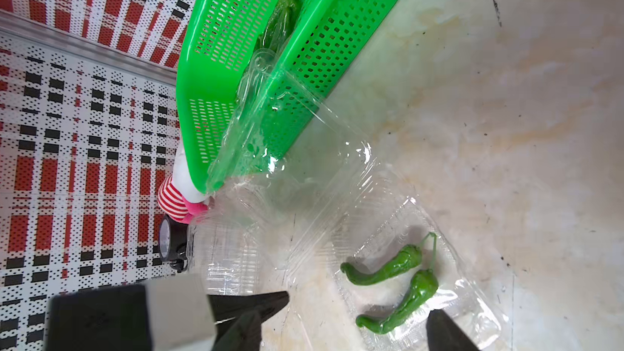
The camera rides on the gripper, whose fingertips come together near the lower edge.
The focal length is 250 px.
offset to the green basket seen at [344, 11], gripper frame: 0.2 centimetres to the right, then 11.9 centimetres up, then 20.8 centimetres forward
